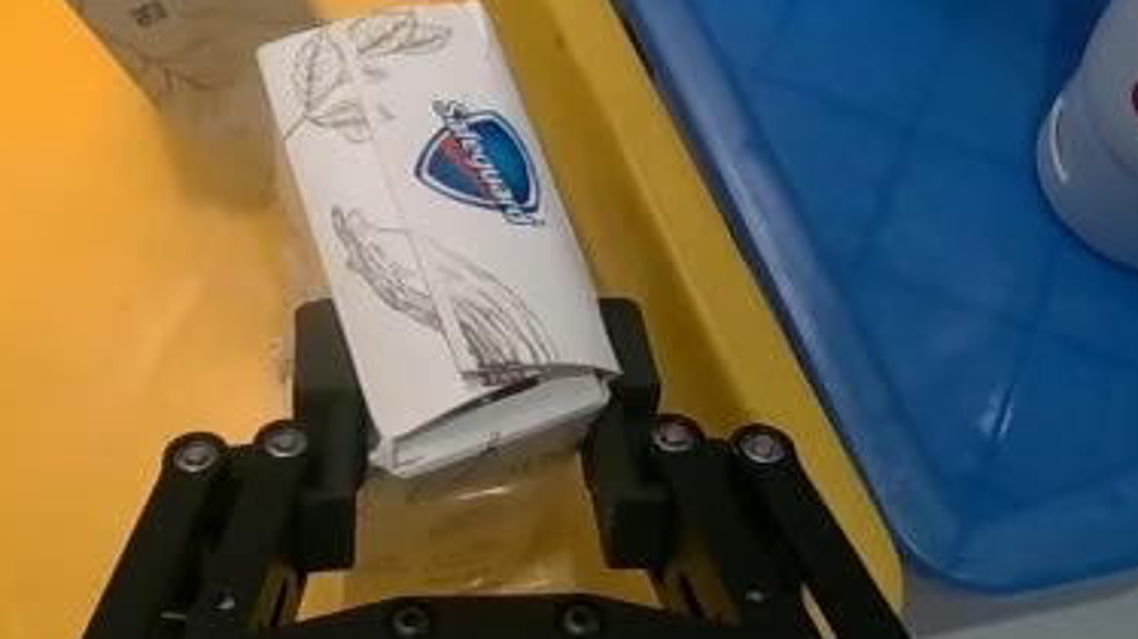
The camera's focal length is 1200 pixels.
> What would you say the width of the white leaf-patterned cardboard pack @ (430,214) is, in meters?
0.033 m.
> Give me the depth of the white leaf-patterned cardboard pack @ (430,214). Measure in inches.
6.1 in.
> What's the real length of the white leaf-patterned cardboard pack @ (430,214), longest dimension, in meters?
0.061 m.
